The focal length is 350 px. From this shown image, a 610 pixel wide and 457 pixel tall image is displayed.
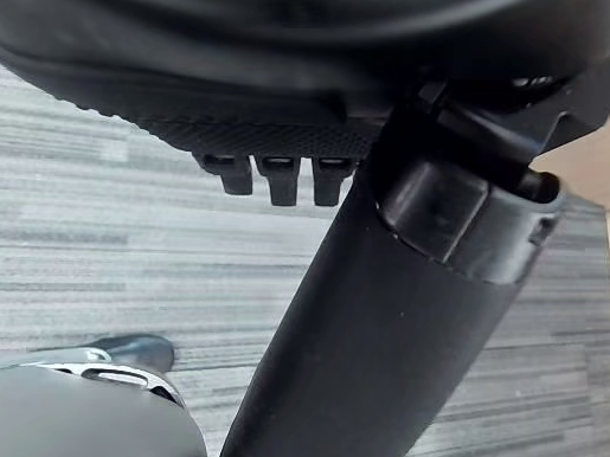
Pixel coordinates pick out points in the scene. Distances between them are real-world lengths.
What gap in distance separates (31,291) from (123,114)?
1.948 feet

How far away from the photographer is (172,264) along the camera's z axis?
0.579 metres

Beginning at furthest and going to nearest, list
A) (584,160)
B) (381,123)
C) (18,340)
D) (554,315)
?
(554,315) → (584,160) → (18,340) → (381,123)

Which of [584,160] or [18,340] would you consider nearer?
[18,340]

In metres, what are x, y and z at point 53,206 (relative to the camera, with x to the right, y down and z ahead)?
(-0.368, -0.030, 0.560)

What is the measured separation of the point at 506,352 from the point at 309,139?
0.811 metres

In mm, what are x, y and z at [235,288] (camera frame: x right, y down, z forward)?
(-116, 100, 594)

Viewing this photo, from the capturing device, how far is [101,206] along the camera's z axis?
574 millimetres

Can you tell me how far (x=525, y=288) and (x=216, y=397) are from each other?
2.209ft

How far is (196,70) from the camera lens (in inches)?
1.96

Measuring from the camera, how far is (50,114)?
1.926 ft

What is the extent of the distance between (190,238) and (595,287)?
931 millimetres

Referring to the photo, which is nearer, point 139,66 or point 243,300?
point 139,66

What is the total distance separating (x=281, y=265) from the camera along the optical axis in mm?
620

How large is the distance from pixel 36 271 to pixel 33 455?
519 millimetres

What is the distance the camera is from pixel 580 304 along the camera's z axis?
0.785 metres

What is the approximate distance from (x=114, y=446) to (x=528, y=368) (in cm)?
83.9

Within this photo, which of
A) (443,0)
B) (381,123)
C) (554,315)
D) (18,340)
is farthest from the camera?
(554,315)

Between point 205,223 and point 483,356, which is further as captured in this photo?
point 483,356

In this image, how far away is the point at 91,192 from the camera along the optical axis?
0.576m

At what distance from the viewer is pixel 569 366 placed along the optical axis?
74.2cm

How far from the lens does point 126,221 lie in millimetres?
577

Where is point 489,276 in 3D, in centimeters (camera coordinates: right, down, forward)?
(2.5, 0.7, 4.6)
